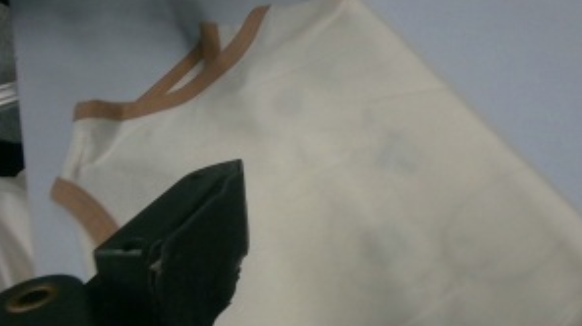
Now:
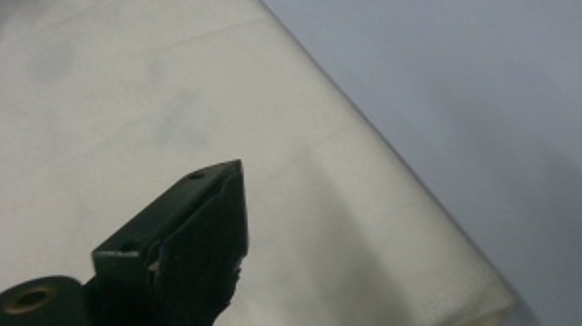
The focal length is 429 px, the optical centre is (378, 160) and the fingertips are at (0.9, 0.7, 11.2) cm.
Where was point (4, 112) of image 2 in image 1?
[262, 134]
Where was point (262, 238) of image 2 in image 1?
[469, 236]
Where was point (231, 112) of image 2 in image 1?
[430, 150]
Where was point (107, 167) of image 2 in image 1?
[346, 180]
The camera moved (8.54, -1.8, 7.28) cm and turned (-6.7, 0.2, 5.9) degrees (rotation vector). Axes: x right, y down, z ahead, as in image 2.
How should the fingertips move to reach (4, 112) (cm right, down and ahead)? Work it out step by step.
In image 1: (262, 134)
Lens distortion: small
Without the rotation = (262, 134) rotated by (6.7, -0.2, -5.9) degrees = (254, 95)
Parallax in x = 254 - 4 = 250 px
Pixels from centre = 254 - 378 = -124 px
Depth = (focal length * move right - pixels from centre * move ahead) / parallax = (429 * 8.54 - (-124) * 7.28) / 250 = (3663.66 - (-902.72)) / 250 = 4566.38 / 250 = 18.3 cm
Right of the camera = (x - centre x) * depth / focal length = (4 - 378) * 18.3 / 429 = -16.0 cm
Down from the camera = (y - centre y) * depth / focal length = (112 - 160) * 18.3 / 429 = -2.0 cm
Offset = (right, down, depth) - fingertips = (-16.0, -2.0, 18.3) - (0.9, 0.7, 11.2) = (-16.9, -2.7, 7.1) cm
Would the fingertips close on that exact spot? no
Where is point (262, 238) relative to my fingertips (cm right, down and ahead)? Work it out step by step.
In image 1: (469, 236)
Lens distortion: small
Without the rotation = (469, 236) rotated by (6.7, -0.2, -5.9) degrees = (471, 176)
Parallax in x = 471 - 262 = 209 px
Pixels from centre = 471 - 378 = 93 px
Depth = (focal length * move right - pixels from centre * move ahead) / parallax = (429 * 8.54 - 93 * 7.28) / 209 = (3663.66 - 677.04) / 209 = 2986.62 / 209 = 14.3 cm
Right of the camera = (x - centre x) * depth / focal length = (262 - 378) * 14.3 / 429 = -3.9 cm
Down from the camera = (y - centre y) * depth / focal length = (238 - 160) * 14.3 / 429 = 2.6 cm
Offset = (right, down, depth) - fingertips = (-3.9, 2.6, 14.3) - (0.9, 0.7, 11.2) = (-4.8, 1.9, 3.1) cm
Would the fingertips close on that exact spot? no
